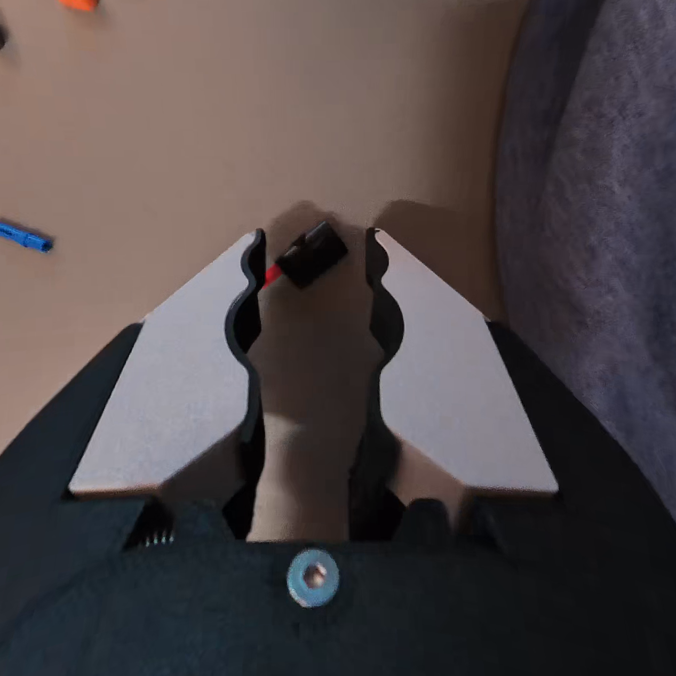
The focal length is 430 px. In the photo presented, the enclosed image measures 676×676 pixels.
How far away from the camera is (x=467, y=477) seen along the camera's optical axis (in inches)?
2.67

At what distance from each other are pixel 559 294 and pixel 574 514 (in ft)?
0.296

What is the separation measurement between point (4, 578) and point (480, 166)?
0.169 m

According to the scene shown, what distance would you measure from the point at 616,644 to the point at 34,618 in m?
0.061

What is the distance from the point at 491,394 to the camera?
8.0 cm

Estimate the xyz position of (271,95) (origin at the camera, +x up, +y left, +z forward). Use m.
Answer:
(0.094, 0.026, 0.152)

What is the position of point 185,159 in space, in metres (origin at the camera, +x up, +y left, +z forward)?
(0.070, 0.059, 0.154)

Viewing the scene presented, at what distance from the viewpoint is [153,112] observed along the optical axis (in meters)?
0.152

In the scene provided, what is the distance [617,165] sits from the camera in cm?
11.9

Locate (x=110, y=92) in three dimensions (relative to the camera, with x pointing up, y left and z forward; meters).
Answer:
(0.096, 0.088, 0.150)

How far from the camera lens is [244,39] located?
0.149 m

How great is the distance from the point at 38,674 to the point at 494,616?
47 mm

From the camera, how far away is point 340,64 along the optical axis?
0.497ft

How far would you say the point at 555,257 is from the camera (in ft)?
0.445

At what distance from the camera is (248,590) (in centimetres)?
5.2

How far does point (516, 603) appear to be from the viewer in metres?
0.053

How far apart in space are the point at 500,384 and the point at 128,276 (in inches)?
5.46
